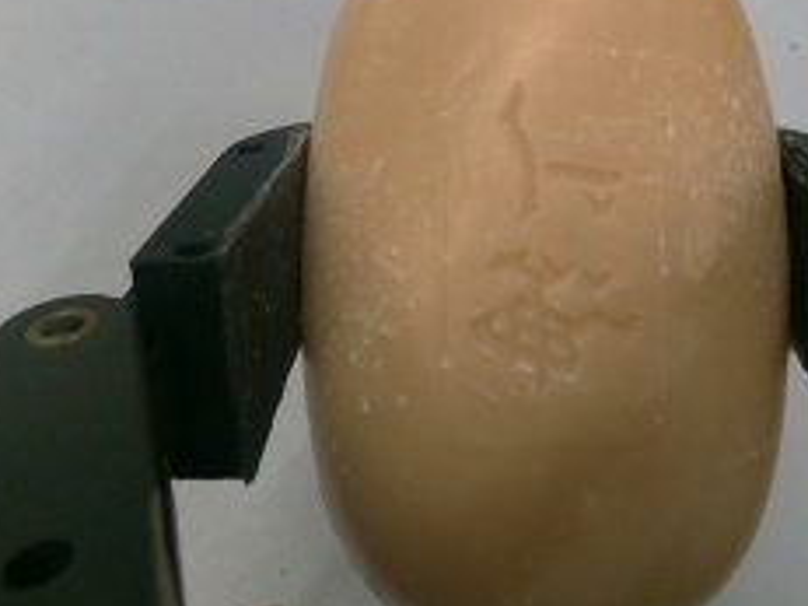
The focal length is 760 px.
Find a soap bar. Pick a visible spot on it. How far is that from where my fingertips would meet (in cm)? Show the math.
Where the fingertips would meet: at (523, 167), depth ~ 10.8 cm
Soap bar: at (547, 246), depth ~ 7.7 cm
Forward = object depth - fingertip depth = 7.7 - 10.8 = -3.1 cm
Right of the fingertips ~ 0.1 cm
Down from the fingertips ~ 0.9 cm
Straight-line distance = sqrt(forward**2 + right**2 + down**2) = sqrt((-3.1)**2 + 0.1**2 + 0.9**2) = 3.2 cm
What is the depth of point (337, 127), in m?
0.088
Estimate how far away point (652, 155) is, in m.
0.081
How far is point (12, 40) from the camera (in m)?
0.177
